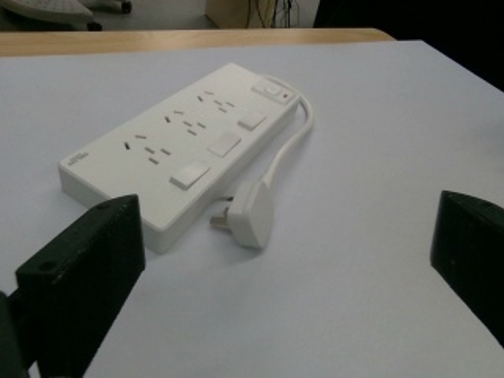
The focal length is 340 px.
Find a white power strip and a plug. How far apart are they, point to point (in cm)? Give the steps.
White power strip: at (172, 156), depth ≈ 24.3 cm
Plug: at (246, 218), depth ≈ 20.9 cm
Gap across the image ≈ 6.7 cm
Depth gap = 24.3 − 20.9 = 3.4 cm
Distance = √(gap across the image² + depth gap²) = √(6.7² + 3.4²) = 7.5 cm
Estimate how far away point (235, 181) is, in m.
0.274
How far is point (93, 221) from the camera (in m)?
0.080
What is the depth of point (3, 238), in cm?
20.0
